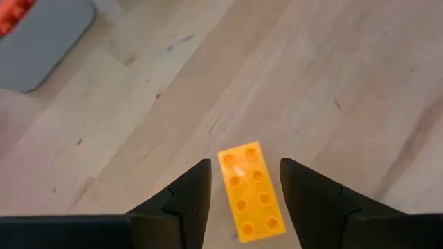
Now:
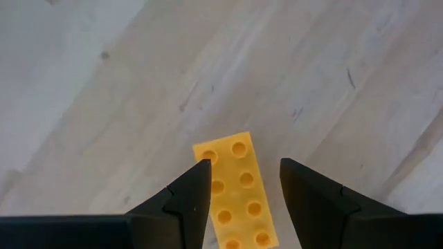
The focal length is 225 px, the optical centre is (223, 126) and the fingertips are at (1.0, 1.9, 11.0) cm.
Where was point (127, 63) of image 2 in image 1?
[174, 100]
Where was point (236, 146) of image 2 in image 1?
[248, 151]
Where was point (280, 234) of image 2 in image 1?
[286, 223]
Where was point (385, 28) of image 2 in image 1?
[361, 67]
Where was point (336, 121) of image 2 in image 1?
[330, 135]
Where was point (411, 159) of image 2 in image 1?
[399, 164]
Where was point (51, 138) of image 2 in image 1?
[118, 153]
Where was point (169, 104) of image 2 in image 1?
[201, 127]
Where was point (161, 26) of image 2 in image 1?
[198, 75]
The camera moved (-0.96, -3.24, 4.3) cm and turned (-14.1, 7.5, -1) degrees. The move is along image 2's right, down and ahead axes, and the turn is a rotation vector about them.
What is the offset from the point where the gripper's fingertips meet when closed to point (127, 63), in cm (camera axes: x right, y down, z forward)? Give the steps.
Same point in image 1: (174, 100)
Lens distortion: small
Without the rotation = (174, 100) rotated by (14.1, -7.5, 1) degrees = (139, 37)
Parallax in y = 37 - 63 = -26 px
Pixels from centre = 37 - 126 = -89 px
Depth = (focal length * move down - pixels from centre * move ahead) / parallax = (225 * (-3.24) - (-89) * 4.3) / (-26) = (-729 - (-382.7)) / (-26) = -346.3 / (-26) = 13.3 cm
Right of the camera = (x - centre x) * depth / focal length = (127 - 223) * 13.3 / 225 = -5.7 cm
Down from the camera = (y - centre y) * depth / focal length = (63 - 126) * 13.3 / 225 = -3.7 cm
Offset = (right, down, depth) - fingertips = (-5.7, -3.7, 13.3) - (1.0, 1.9, 11.0) = (-6.7, -5.6, 2.3) cm
Between the fingers? no
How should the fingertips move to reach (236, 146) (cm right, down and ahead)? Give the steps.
Same point in image 1: (248, 151)
Lens distortion: small
Without the rotation = (248, 151) rotated by (14.1, -7.5, 1) degrees = (218, 95)
Parallax in y = 95 - 146 = -51 px
Pixels from centre = 95 - 126 = -31 px
Depth = (focal length * move down - pixels from centre * move ahead) / parallax = (225 * (-3.24) - (-31) * 4.3) / (-51) = (-729 - (-133.3)) / (-51) = -595.7 / (-51) = 11.7 cm
Right of the camera = (x - centre x) * depth / focal length = (236 - 223) * 11.7 / 225 = 0.7 cm
Down from the camera = (y - centre y) * depth / focal length = (146 - 126) * 11.7 / 225 = 1.0 cm
Offset = (right, down, depth) - fingertips = (0.7, 1.0, 11.7) - (1.0, 1.9, 11.0) = (-0.3, -0.9, 0.7) cm
Between the fingers? maybe
